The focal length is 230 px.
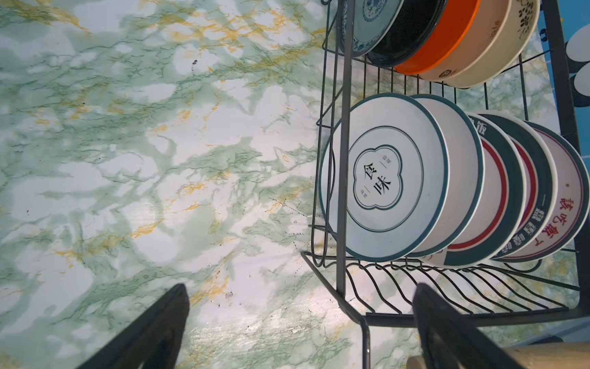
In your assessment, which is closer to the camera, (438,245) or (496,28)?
(438,245)

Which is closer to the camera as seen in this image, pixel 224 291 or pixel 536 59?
pixel 224 291

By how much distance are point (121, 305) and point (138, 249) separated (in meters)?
0.057

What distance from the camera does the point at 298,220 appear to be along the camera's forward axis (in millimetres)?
334

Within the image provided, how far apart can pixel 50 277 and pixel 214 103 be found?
0.253 meters

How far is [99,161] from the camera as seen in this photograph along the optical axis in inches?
10.89

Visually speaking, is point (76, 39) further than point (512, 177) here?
Yes

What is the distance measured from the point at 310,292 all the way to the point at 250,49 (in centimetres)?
34.2

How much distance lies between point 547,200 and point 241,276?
1.135 feet

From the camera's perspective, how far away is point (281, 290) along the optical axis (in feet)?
1.058

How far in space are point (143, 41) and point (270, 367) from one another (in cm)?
42.9

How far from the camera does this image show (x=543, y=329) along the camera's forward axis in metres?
0.443

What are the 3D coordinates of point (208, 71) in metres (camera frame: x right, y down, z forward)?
(-0.121, -0.150, 0.315)

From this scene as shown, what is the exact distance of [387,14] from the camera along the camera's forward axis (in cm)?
28.1

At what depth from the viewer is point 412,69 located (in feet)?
1.101

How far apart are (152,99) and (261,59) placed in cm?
16.0

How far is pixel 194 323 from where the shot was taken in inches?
11.56

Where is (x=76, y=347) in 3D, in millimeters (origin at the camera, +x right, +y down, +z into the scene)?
(-229, 158, 264)

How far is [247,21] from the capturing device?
334 millimetres

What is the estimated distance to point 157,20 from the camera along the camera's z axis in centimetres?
30.1

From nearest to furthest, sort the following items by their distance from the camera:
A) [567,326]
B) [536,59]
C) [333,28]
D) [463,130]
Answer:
[463,130]
[333,28]
[567,326]
[536,59]

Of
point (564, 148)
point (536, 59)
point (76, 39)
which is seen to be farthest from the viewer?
point (536, 59)

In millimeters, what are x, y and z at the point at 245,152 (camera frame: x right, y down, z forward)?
(-68, -44, 321)
